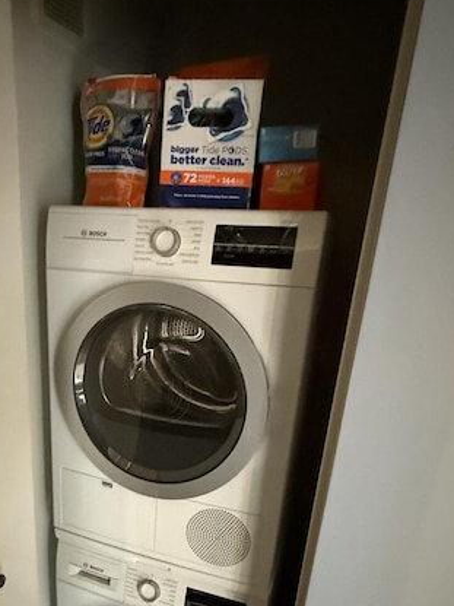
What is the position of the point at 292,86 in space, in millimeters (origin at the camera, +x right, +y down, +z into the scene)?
(168, -603, 1670)

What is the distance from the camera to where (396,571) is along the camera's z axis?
700mm

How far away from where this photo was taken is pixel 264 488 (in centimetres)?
95

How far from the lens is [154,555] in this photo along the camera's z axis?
1.03m

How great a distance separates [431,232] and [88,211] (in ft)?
2.12

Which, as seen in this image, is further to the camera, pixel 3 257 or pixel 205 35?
pixel 205 35

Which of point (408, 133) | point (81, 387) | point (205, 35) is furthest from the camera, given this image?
point (205, 35)

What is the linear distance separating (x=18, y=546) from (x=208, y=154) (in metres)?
0.94

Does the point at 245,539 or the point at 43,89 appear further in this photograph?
the point at 43,89

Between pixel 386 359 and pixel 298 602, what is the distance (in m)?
0.44

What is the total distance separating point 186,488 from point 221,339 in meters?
0.34

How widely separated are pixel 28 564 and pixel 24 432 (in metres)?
0.35

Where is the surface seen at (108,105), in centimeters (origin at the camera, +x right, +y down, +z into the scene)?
(-26, -40, 111)

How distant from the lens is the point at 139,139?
1.10 m

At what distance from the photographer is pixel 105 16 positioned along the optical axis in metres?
1.42

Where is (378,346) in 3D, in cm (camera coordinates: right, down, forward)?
(20, 7, 69)

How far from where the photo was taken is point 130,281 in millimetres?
992

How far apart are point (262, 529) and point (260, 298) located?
1.58 feet

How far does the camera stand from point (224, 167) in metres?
1.04

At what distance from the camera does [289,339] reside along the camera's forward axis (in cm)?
92

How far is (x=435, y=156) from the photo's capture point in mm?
673

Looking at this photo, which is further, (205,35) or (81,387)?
(205,35)

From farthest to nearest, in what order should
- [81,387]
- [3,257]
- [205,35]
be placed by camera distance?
[205,35], [81,387], [3,257]
